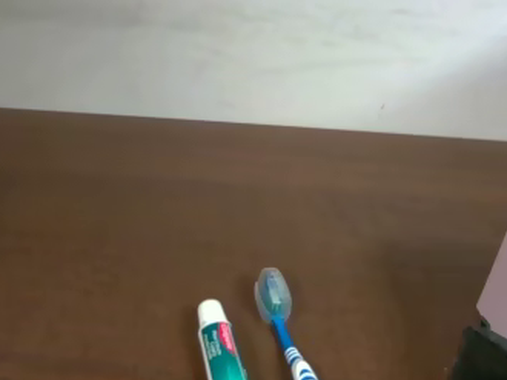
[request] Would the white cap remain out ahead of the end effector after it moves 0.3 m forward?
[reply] Nope.
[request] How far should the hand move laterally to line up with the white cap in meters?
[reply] left by 0.003
